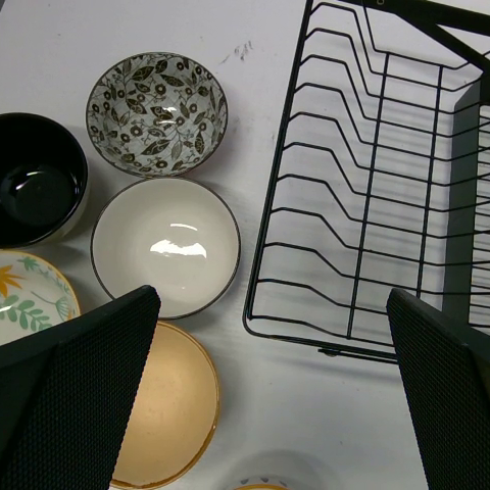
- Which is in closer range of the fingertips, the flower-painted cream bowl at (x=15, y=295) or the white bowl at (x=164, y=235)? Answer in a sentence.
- Between the flower-painted cream bowl at (x=15, y=295) and the white bowl at (x=164, y=235), the end effector is closest to the white bowl.
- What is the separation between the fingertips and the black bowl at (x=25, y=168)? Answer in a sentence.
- The black bowl at (x=25, y=168) is located 32.0 cm from the end effector's fingertips.
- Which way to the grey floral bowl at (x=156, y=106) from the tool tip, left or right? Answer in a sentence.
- From the hand's current position, the grey floral bowl at (x=156, y=106) is to the left.
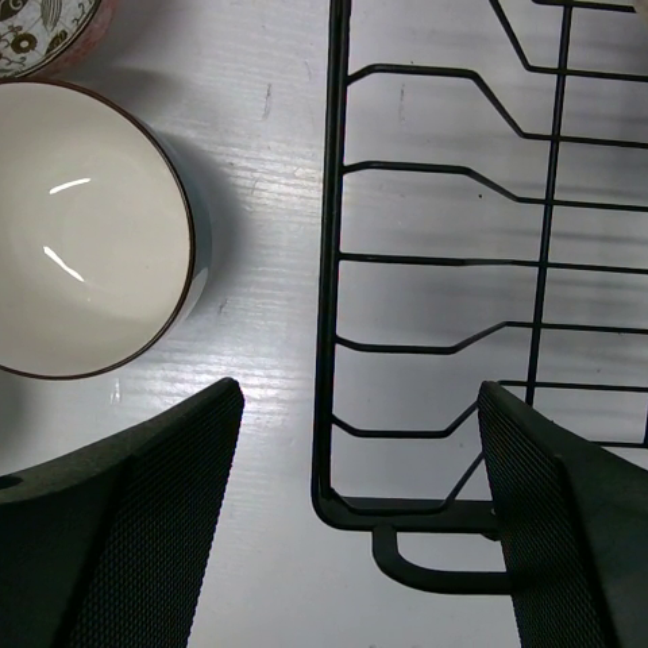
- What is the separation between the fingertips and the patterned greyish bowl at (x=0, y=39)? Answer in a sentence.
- The patterned greyish bowl at (x=0, y=39) is located 23.1 cm from the end effector's fingertips.
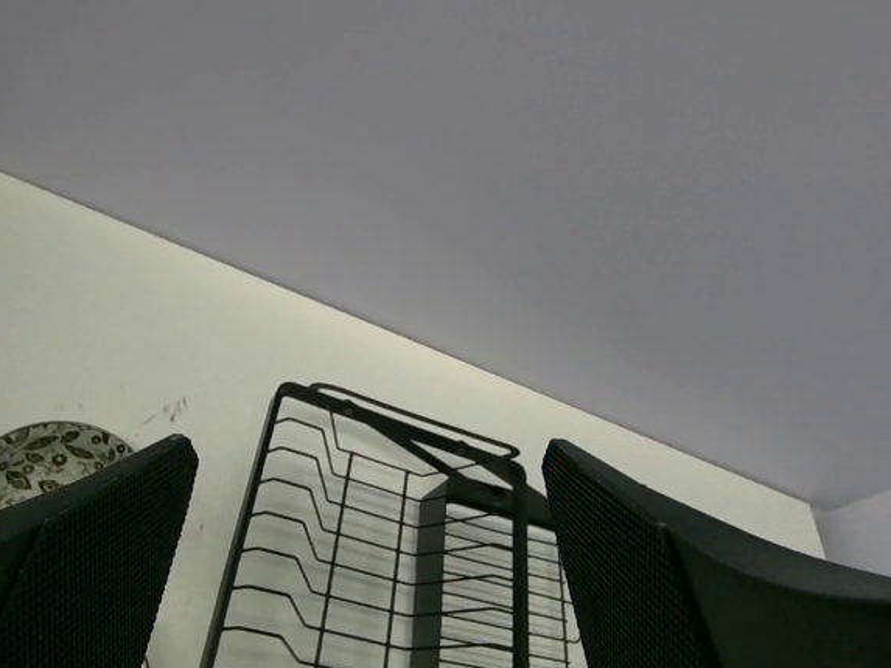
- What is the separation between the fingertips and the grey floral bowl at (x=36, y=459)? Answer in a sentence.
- The grey floral bowl is located 36.9 cm from the end effector's fingertips.
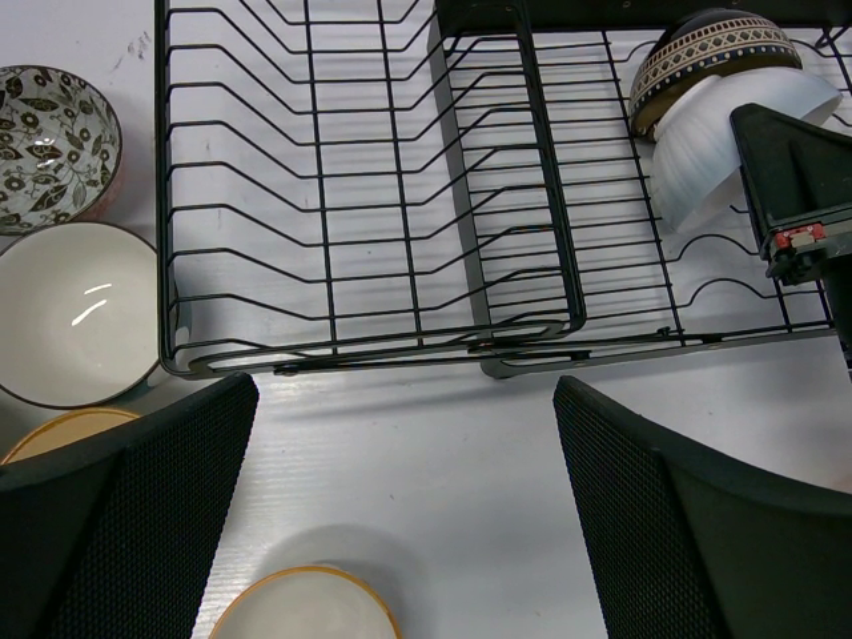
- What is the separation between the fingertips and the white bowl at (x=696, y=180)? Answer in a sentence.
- The white bowl at (x=696, y=180) is located 26.3 cm from the end effector's fingertips.
